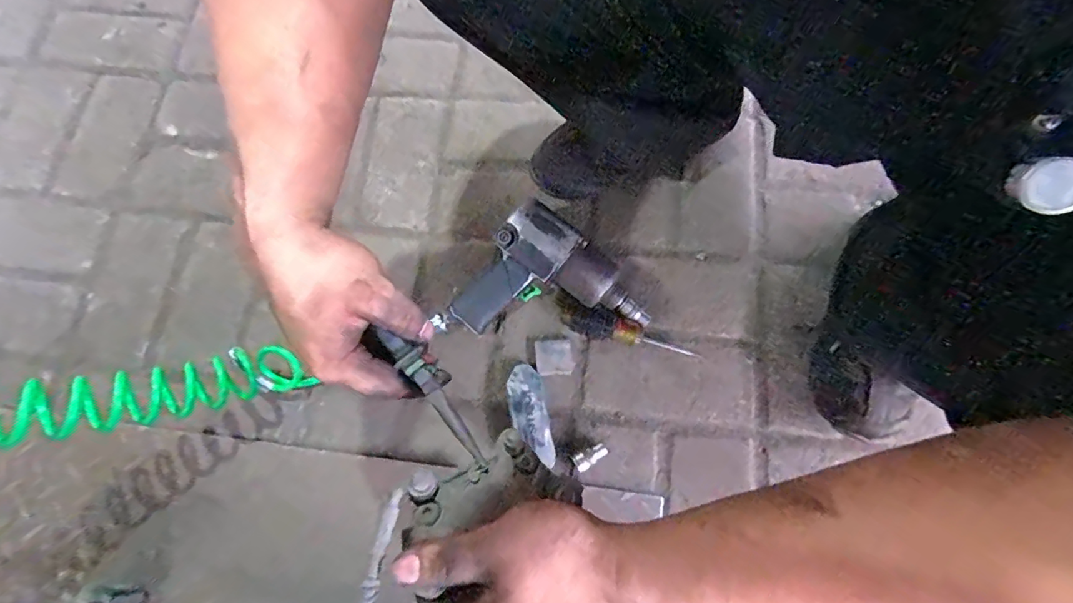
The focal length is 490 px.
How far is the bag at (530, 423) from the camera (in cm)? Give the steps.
Opposite edges: (526, 363), (546, 468)
True size ≈ 12.5 cm
Size in pixels = √((546 - 526)² + (468 - 363)²) = 107 px
Depth = focal length × true size / size in pixels = 490 × 12.5 / 107 = 57.2 cm
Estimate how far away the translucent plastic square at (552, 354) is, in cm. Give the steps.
Opposite edges: (534, 356), (574, 356)
True size ≈ 4.8 cm
Size in pixels = 574 - 534 = 40 px
Depth = focal length × true size / size in pixels = 490 × 4.8 / 40 = 58.8 cm
